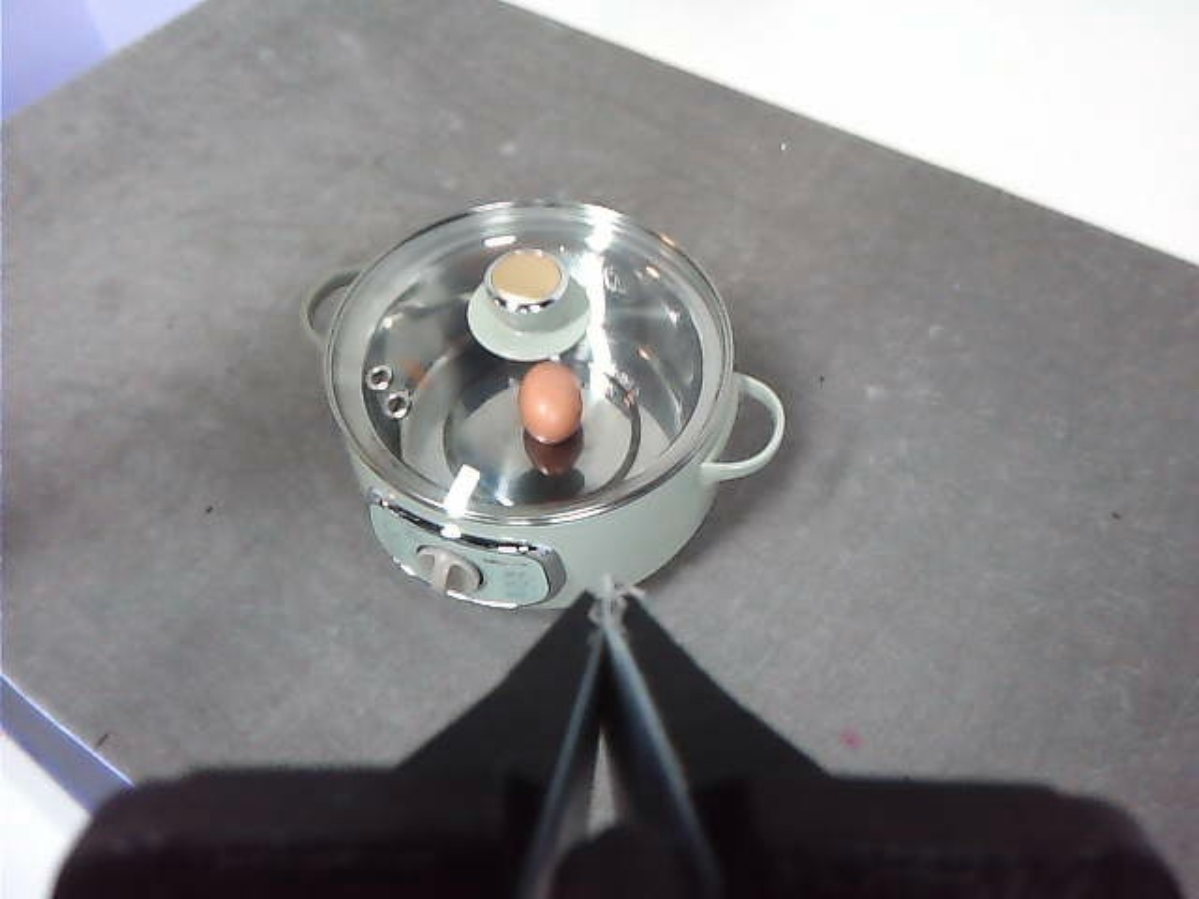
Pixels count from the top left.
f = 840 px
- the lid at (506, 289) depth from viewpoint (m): 0.447
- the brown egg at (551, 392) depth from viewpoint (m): 0.529
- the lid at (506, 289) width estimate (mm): 236
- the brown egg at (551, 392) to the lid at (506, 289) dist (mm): 97
